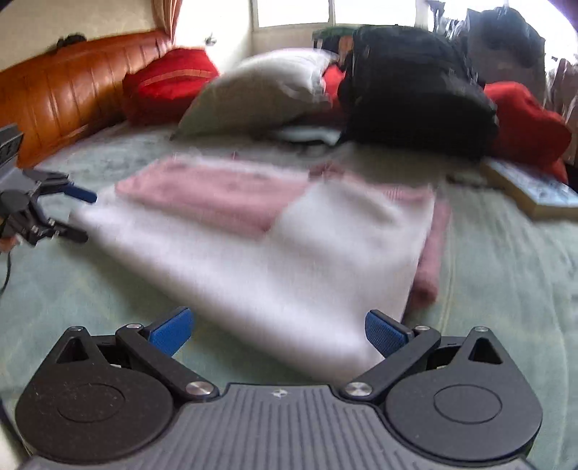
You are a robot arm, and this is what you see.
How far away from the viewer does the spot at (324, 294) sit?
7.8 inches
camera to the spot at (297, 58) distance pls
28.6 inches
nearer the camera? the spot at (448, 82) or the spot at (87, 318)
the spot at (87, 318)
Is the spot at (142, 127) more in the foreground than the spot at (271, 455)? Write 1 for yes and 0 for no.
0
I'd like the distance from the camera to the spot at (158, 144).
25.6 inches
